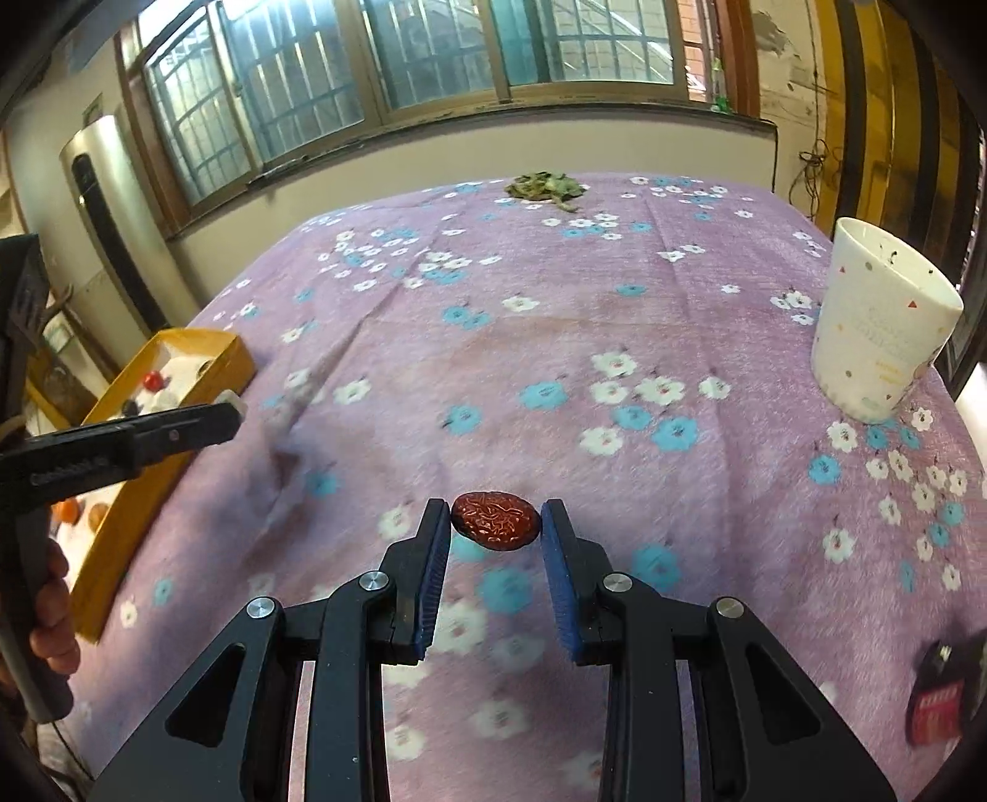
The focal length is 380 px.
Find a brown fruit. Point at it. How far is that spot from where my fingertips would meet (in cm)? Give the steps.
Where the fingertips would meet: pixel (493, 516), depth ≈ 12.9 cm
Brown fruit: pixel (501, 522), depth ≈ 11.5 cm
Ahead = object depth - fingertip depth = 11.5 - 12.9 = -1.4 cm
Right of the fingertips ≈ 0.2 cm
Down from the fingertips ≈ -0.2 cm
Distance = √(ahead² + right² + down²) = √((-1.4)² + 0.2² + (-0.2)²) = 1.4 cm
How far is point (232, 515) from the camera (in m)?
0.193
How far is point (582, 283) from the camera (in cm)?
28.9
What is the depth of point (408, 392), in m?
0.235
